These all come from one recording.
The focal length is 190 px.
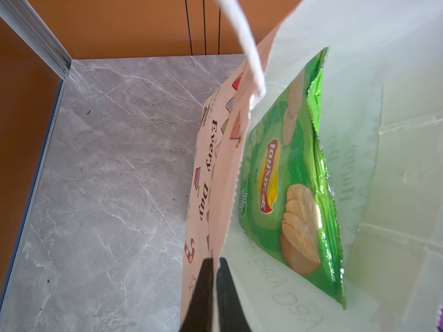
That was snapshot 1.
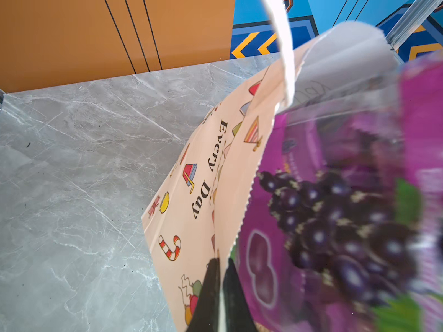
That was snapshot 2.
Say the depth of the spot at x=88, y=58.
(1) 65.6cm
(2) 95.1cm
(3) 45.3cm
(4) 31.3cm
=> (3)
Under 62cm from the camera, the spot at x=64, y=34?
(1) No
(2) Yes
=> (2)
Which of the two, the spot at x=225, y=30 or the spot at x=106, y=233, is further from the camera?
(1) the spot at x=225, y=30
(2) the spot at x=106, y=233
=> (1)
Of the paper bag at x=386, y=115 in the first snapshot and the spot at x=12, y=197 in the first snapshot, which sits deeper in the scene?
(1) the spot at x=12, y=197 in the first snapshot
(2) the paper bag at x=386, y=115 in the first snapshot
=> (1)
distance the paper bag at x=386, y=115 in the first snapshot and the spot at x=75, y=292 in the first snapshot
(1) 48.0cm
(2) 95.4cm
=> (1)
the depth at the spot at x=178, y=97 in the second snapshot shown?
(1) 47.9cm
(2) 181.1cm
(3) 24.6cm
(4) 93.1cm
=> (1)
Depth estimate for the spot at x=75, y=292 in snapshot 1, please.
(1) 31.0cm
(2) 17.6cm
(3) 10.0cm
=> (1)
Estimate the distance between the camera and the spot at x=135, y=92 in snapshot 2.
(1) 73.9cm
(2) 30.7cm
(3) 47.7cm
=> (3)
